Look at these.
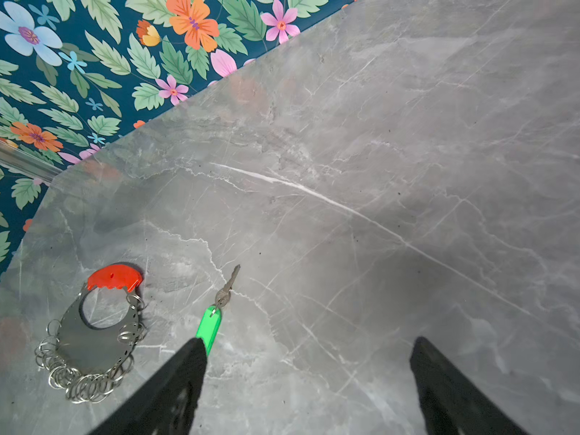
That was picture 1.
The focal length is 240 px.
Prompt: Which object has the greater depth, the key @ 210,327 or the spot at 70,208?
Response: The spot at 70,208 is the more distant one.

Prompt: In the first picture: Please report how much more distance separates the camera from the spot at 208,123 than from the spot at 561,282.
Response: 0.258 meters behind.

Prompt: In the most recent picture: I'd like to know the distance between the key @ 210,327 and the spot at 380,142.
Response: Looks like 0.223 meters.

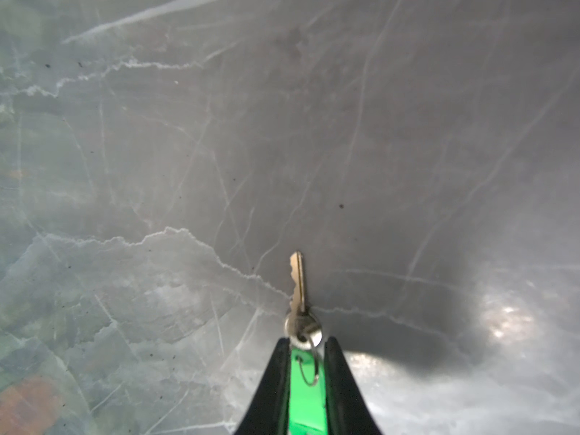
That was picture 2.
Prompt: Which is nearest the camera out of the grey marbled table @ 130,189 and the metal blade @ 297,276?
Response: The metal blade, by the look of it.

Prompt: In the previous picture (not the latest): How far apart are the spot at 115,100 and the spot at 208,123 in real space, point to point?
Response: Around 0.273 meters.

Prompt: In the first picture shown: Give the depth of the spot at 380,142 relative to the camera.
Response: Depth: 0.218 meters.

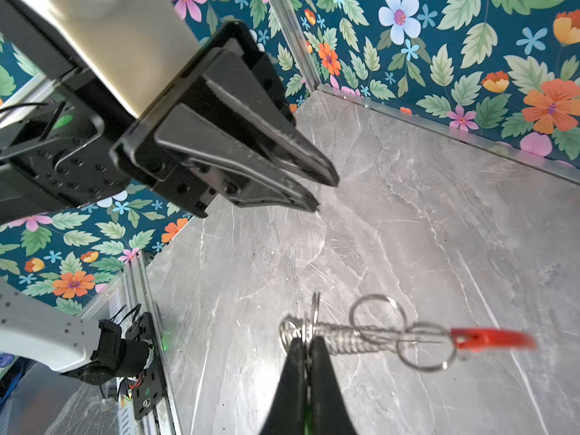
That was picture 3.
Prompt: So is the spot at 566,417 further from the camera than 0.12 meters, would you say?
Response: yep

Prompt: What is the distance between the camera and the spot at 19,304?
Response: Its depth is about 0.369 meters.

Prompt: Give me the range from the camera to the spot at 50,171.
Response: It's roughly 0.188 meters from the lens.

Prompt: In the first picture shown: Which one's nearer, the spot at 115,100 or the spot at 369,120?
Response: It's the spot at 369,120.

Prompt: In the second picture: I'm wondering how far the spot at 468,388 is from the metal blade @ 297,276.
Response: The distance is about 0.068 meters.

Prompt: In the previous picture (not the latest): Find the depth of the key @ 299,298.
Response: 0.101 meters or so.

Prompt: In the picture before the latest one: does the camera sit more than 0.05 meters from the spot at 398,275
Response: yep

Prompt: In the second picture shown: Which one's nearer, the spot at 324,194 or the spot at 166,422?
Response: Should be the spot at 324,194.

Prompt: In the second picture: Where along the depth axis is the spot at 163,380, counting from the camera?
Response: I'd estimate 0.159 meters.

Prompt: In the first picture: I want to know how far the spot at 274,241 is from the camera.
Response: That's 0.236 meters.

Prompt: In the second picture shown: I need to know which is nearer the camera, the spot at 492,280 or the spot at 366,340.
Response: The spot at 492,280 sits closer.

